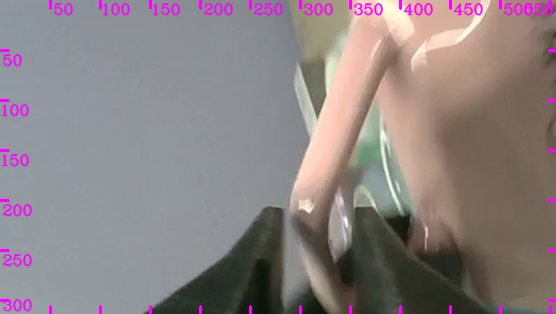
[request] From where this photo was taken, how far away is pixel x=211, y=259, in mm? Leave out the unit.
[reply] 840
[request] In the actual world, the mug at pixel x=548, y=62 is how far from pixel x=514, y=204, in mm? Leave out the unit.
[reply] 35
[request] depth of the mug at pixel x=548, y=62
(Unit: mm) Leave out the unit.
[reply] 132
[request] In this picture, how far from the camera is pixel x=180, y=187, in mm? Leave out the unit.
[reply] 866
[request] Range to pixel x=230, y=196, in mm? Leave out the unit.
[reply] 869
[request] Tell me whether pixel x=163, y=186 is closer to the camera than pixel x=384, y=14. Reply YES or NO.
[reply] NO
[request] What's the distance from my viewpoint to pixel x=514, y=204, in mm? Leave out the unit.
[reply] 145
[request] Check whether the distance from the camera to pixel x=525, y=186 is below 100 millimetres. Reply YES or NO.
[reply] NO
